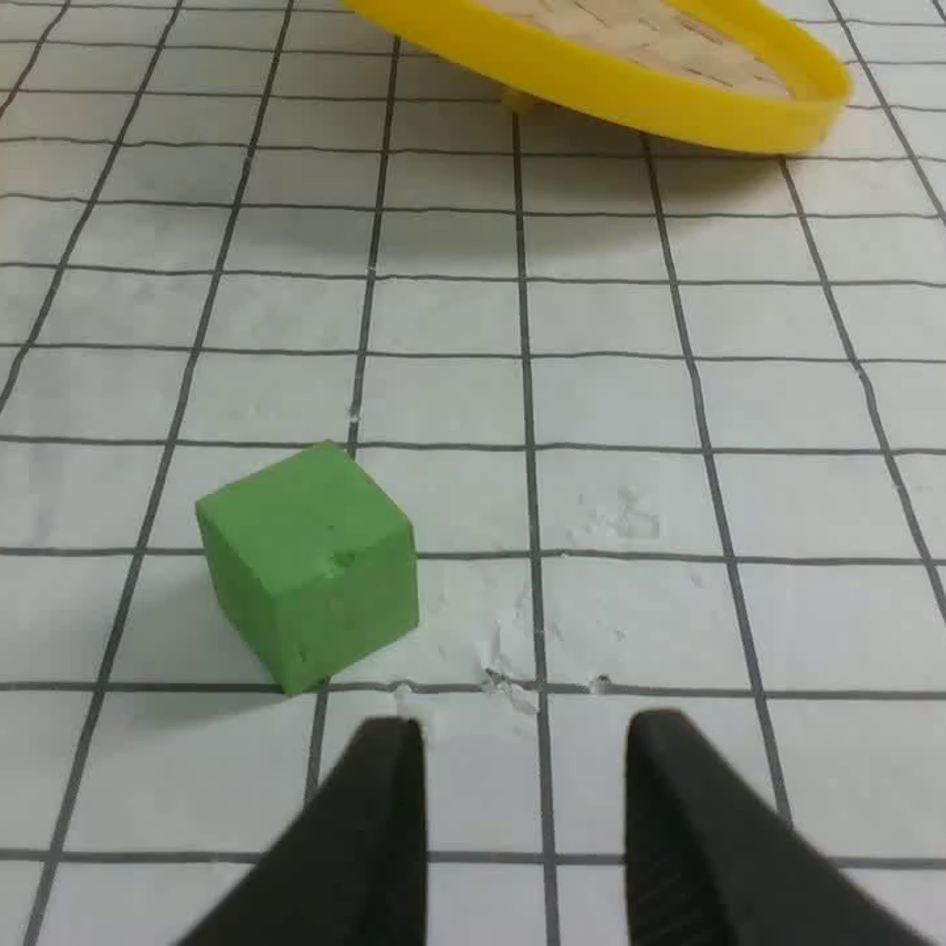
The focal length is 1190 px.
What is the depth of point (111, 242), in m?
0.393
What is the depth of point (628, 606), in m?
0.285
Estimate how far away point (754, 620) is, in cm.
28.4
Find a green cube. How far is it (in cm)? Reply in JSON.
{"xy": [308, 565], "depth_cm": 24.4}
